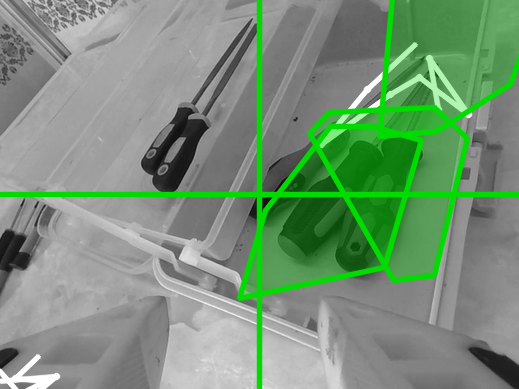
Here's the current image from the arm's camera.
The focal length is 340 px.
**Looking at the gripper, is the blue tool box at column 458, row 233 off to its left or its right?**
right

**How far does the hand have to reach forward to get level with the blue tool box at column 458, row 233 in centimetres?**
5.0 centimeters

